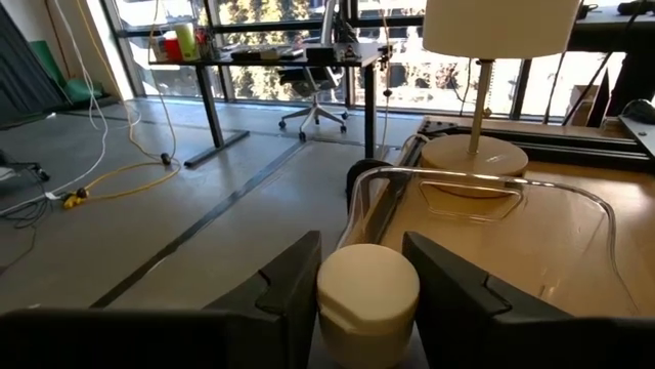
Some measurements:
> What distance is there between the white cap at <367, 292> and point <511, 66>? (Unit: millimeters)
It comes to 3411 millimeters.
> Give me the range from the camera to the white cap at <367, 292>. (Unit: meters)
About 0.080 meters from the camera.
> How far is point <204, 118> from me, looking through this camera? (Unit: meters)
Close to 3.497 meters.
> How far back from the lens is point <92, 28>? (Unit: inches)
Around 146.4 inches.
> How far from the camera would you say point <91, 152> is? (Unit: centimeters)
Around 290.4 centimeters.
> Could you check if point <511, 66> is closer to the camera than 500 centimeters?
yes
